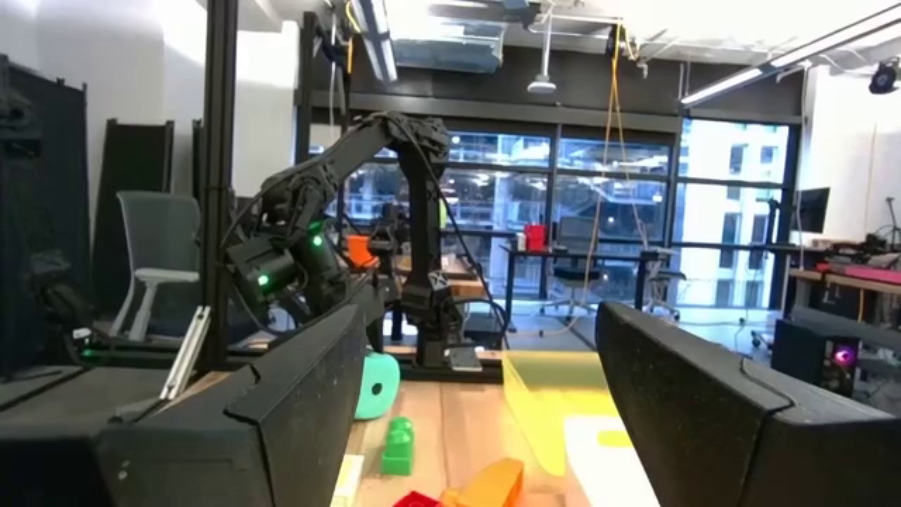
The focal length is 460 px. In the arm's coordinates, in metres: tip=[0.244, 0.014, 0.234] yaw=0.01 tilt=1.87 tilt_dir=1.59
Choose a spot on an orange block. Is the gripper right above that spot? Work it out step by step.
Orange block: at (504, 469)
Going straight down, the gripper lands: below the picture
Offset right in the picture ~ 0.052 m
Offset up in the picture ~ 0.335 m
Picture right, in the arm's axes = (cos(yaw), sin(yaw)) = (cos(0.01), sin(0.01)) = (1.000, 0.010)
Picture up, in the arm's axes = (-sin(yaw), cos(yaw)) = (-0.010, 1.000)
Move = offset right * picture right + offset up * picture up = 0.052 * (1.000, 0.010) + 0.335 * (-0.010, 1.000) = (0.049, 0.336) m
New position = tip + move = (0.244, 0.014) + (0.049, 0.336) = (0.293, 0.350) m
Distance to move = sqrt(0.049**2 + 0.336**2) = 0.340 m
Lined up (within 0.02 m)? 0.340 >= 0.02, so no
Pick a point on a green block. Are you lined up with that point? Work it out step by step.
Green block: at (399, 442)
Going straight down, the gripper lands: below the picture
Offset right in the picture ~ -0.057 m
Offset up in the picture ~ 0.372 m
Picture right, in the arm's axes = (cos(yaw), sin(yaw)) = (cos(0.01), sin(0.01)) = (1.000, 0.010)
Picture up, in the arm's axes = (-sin(yaw), cos(yaw)) = (-0.010, 1.000)
Move = offset right * picture right + offset up * picture up = -0.057 * (1.000, 0.010) + 0.372 * (-0.010, 1.000) = (-0.061, 0.371) m
New position = tip + move = (0.244, 0.014) + (-0.061, 0.371) = (0.183, 0.385) m
Distance to move = sqrt((-0.061)**2 + 0.371**2) = 0.376 m
Lined up (within 0.02 m)? 0.376 >= 0.02, so no
